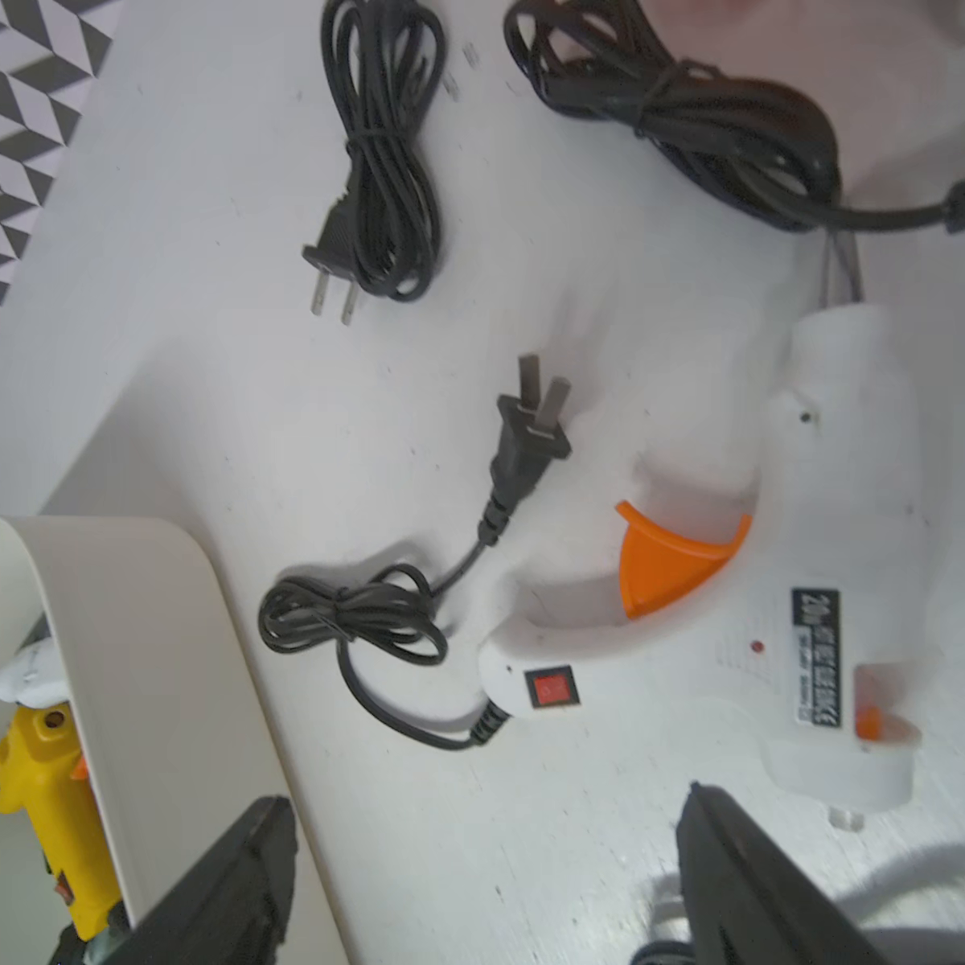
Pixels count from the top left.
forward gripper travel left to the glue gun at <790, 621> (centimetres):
3.8
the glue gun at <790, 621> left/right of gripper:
right
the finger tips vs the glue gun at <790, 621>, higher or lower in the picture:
lower
